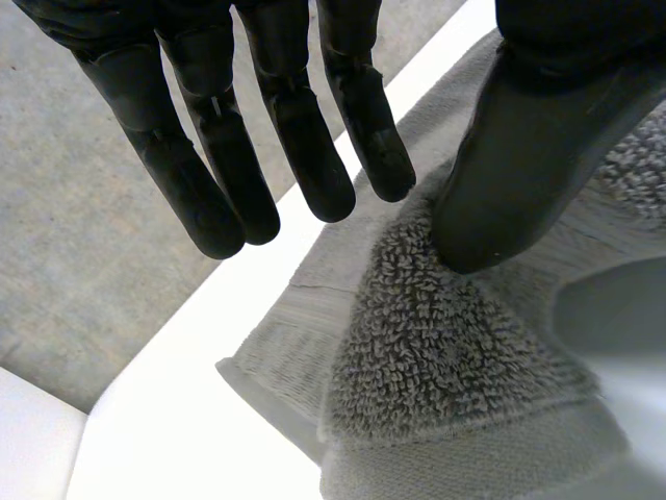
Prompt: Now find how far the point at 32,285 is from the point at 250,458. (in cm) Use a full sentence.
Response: Between the point at 250,458 and the point at 32,285, the distance is 48.6 centimeters.

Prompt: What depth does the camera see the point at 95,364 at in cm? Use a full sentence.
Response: The camera sees the point at 95,364 at a depth of 62.3 centimeters.

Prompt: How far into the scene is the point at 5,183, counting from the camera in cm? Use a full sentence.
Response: The camera sees the point at 5,183 at a depth of 54.4 centimeters.

